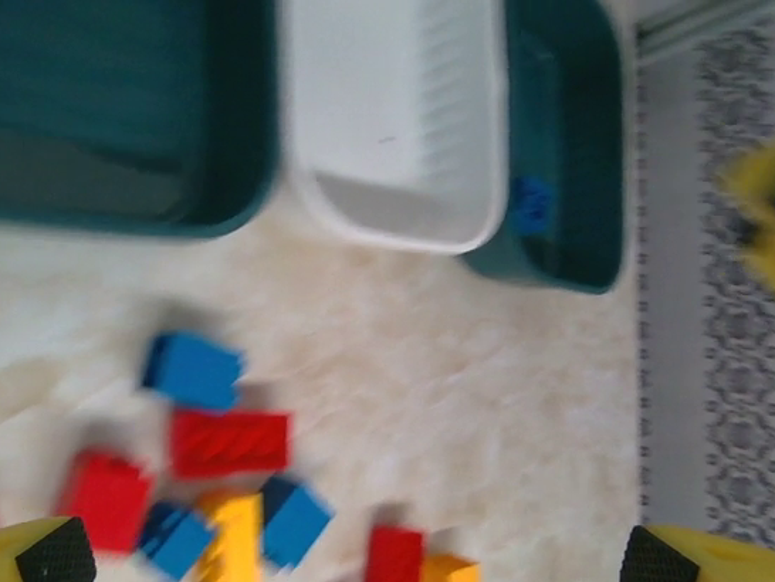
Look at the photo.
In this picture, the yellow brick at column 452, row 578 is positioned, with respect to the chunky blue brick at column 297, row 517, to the right.
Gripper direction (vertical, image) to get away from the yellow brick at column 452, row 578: up.
